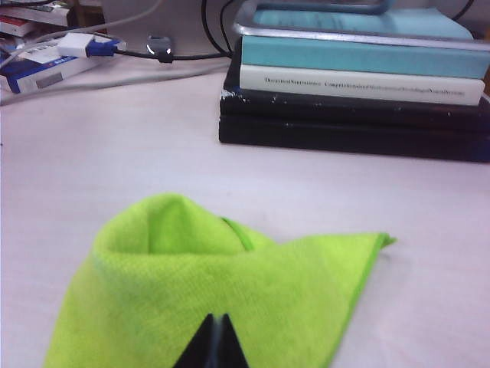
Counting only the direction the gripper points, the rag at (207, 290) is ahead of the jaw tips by 4.0 centimeters.
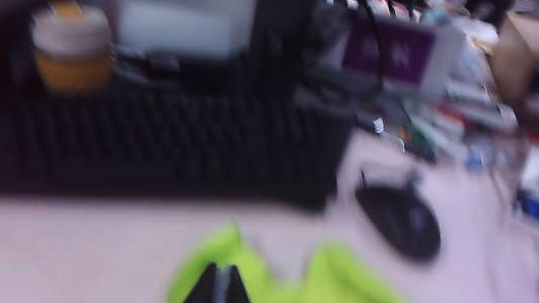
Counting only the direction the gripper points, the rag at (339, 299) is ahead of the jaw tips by 17.0 centimeters.
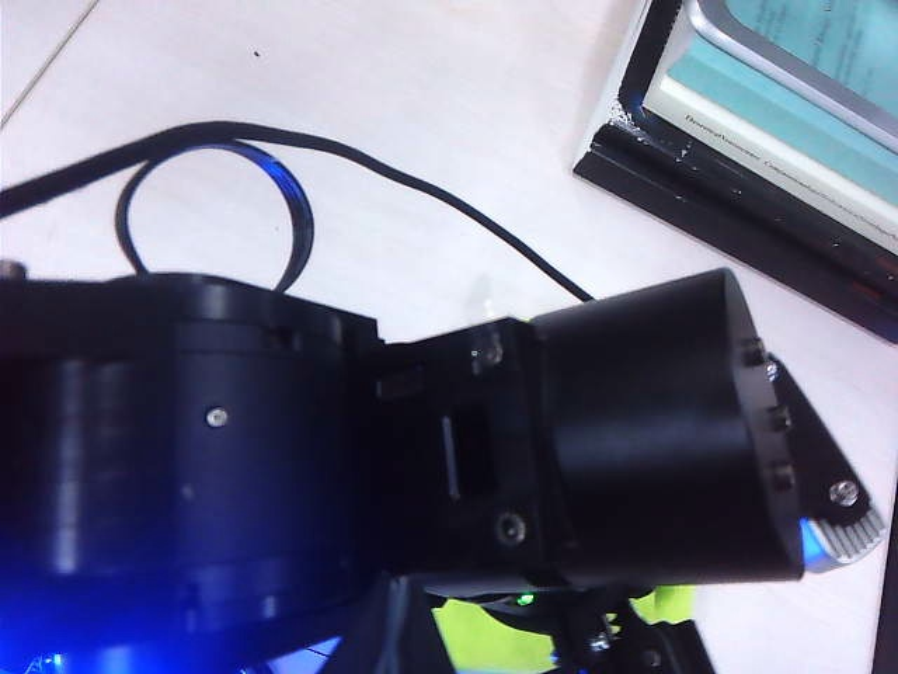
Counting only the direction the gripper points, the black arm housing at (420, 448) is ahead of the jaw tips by 2.7 centimeters.
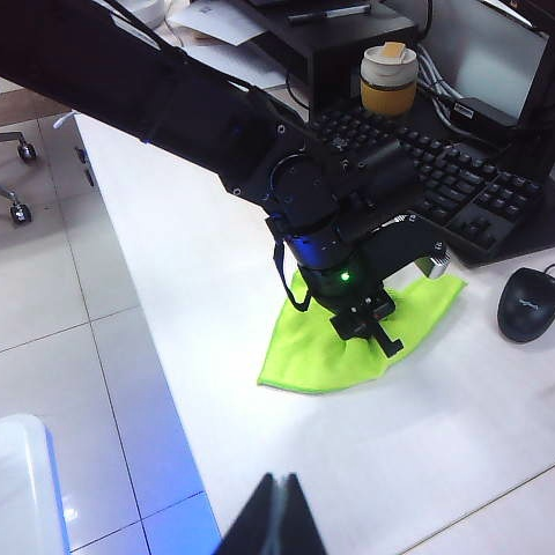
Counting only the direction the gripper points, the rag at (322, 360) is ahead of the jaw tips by 35.2 centimeters.
